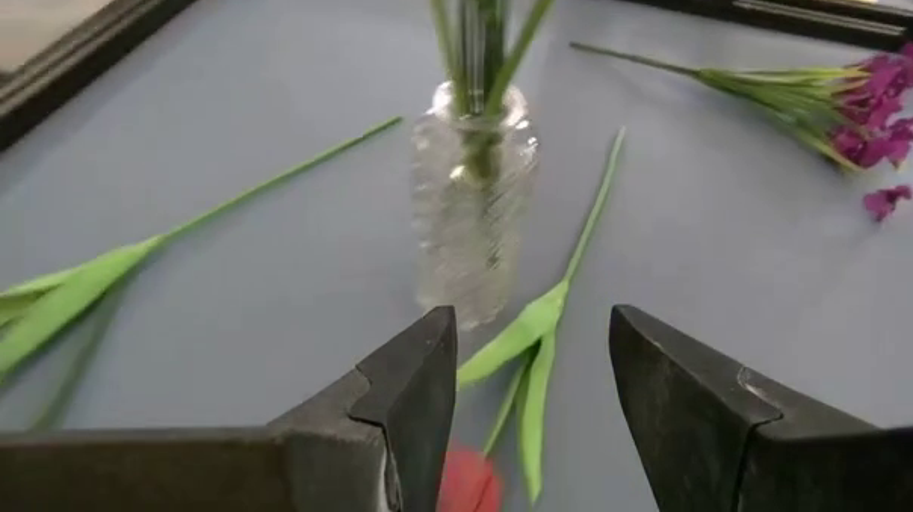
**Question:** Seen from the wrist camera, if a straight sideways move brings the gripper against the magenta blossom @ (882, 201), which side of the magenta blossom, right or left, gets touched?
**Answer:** Left.

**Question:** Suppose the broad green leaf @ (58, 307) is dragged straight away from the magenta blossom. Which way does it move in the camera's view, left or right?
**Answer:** Left.

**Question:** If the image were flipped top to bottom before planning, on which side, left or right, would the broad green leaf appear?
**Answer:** Left.

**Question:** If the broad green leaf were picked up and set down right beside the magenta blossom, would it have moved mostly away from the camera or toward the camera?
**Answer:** Away from the camera.

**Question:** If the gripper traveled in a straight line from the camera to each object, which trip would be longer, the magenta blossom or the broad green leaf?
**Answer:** The magenta blossom.

